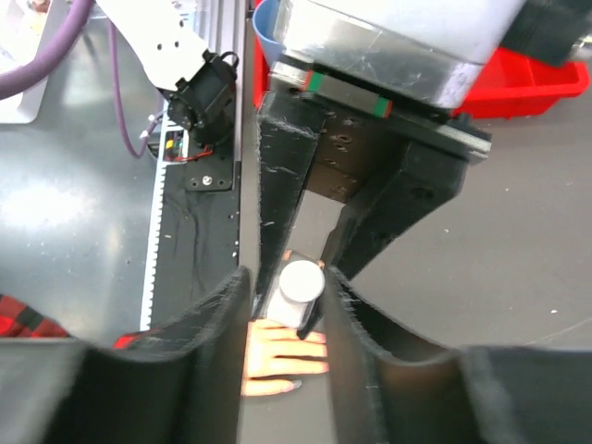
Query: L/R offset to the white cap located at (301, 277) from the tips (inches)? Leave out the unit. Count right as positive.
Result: +0.2
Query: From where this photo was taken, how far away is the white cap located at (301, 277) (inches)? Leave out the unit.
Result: 5.4
